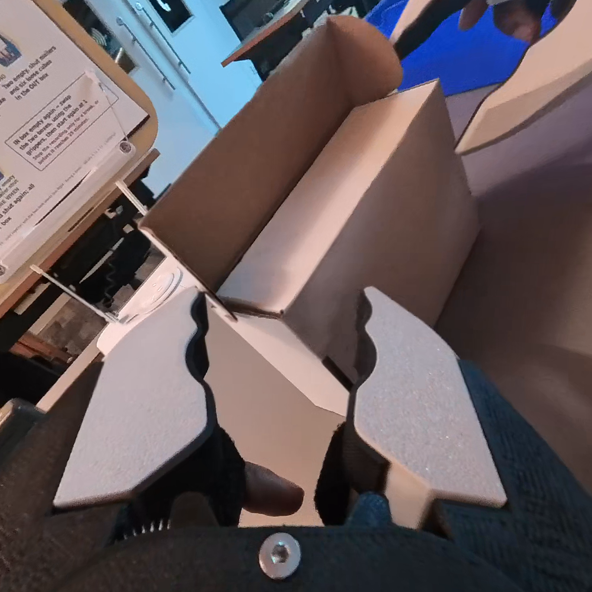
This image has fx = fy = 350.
the cardboard mailer box at pixel (363,215) compared to the surface at (232,466), nearer - the cardboard mailer box at pixel (363,215)
the blue bin at pixel (452,49) z distance from camera - 14.0 in
extra camera distance the surface at (55,292) compared to the surface at (255,382) - 48.4 in
depth reading for the surface at (318,76) - 7.5 in
